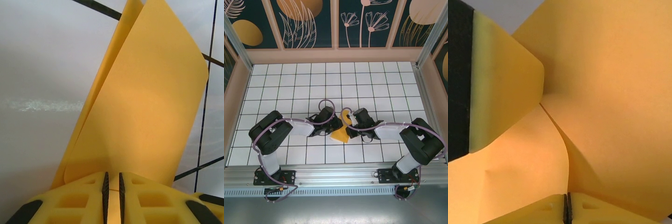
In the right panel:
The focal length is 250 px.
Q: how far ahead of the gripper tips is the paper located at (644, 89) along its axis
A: 16 mm
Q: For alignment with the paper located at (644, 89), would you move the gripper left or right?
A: right
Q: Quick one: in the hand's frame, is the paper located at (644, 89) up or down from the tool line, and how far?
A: up 41 mm
